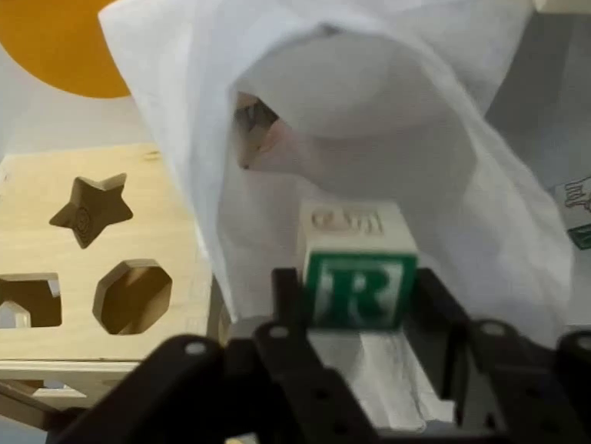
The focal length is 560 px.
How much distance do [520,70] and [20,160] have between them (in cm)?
26.8

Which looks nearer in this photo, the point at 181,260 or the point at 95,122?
the point at 181,260

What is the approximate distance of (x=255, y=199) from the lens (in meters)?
0.22

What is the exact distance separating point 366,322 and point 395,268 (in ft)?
0.06

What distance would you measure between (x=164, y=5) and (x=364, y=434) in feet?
0.47

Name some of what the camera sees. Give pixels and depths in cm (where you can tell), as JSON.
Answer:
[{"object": "bag", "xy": [364, 93]}, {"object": "box", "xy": [26, 239], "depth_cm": 28.9}]

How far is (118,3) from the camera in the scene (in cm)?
18.9

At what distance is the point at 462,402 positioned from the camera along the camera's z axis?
0.13m

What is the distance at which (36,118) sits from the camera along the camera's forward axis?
29.4 centimetres

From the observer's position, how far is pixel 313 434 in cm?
8.7

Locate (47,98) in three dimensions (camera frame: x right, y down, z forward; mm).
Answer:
(-127, -63, 281)

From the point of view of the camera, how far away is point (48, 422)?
1.076 feet

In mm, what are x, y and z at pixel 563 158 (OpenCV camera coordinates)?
(143, -34, 317)

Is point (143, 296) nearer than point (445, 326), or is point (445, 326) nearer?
point (445, 326)

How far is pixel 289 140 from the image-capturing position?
219 mm

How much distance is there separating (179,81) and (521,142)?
0.20m

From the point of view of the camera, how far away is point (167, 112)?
19.3 centimetres

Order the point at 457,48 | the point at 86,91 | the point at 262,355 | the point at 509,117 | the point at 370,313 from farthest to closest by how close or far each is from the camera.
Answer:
1. the point at 509,117
2. the point at 86,91
3. the point at 457,48
4. the point at 370,313
5. the point at 262,355
